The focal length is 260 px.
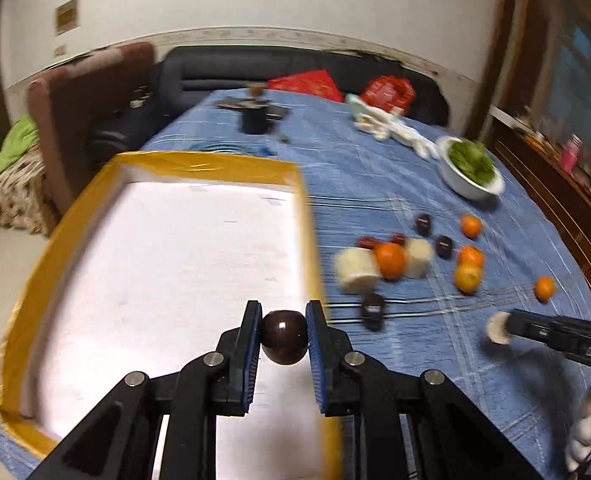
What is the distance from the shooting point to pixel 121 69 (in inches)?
38.51

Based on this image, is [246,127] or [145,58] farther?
[145,58]

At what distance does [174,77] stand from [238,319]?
1.578m

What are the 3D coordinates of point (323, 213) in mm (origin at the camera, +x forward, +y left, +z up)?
(305, -33, 31)

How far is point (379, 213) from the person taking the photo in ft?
1.055

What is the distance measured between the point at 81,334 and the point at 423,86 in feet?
5.927

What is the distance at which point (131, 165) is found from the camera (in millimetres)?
271

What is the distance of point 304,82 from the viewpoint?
1.107 m

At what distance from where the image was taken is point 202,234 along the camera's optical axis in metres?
0.253

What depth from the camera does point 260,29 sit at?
124.4 cm

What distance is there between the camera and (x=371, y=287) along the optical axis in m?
0.223

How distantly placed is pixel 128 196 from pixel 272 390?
0.874 feet

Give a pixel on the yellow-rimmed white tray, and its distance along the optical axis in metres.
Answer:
(205, 162), 0.291 metres

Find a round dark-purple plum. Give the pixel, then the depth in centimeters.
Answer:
(283, 343), 10.5 centimeters

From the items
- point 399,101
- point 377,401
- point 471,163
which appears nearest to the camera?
point 377,401

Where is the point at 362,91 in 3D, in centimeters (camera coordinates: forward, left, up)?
(127.6, -38.5, 83.4)

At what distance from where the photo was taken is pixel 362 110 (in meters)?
0.522

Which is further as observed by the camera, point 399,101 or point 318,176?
point 399,101

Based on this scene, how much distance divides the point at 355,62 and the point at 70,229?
1.595 m
